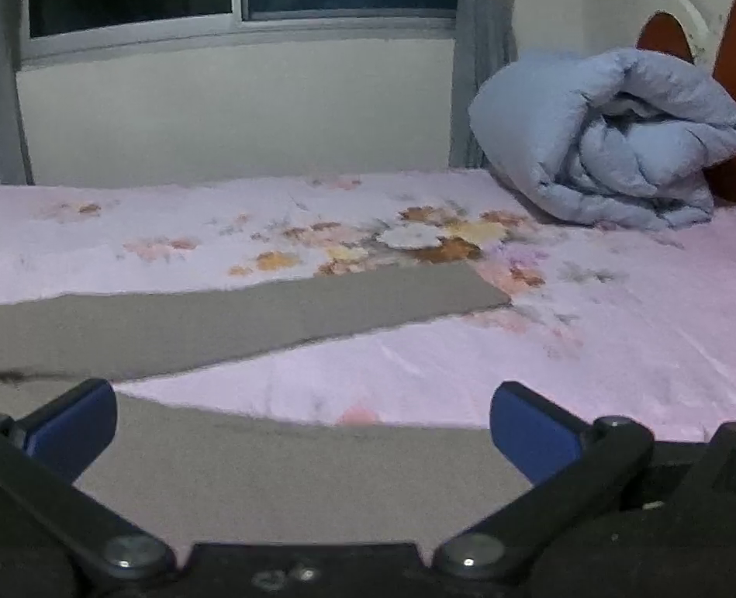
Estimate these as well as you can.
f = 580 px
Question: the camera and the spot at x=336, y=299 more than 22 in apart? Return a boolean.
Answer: True

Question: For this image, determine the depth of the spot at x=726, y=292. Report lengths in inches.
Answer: 28.8 in

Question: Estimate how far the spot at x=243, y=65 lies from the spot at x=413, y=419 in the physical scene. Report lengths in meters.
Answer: 1.590 m

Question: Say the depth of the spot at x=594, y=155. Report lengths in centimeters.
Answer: 94.5 cm

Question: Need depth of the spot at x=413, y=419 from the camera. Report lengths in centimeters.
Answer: 49.5 cm

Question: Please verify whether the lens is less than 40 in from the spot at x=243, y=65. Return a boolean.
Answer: False

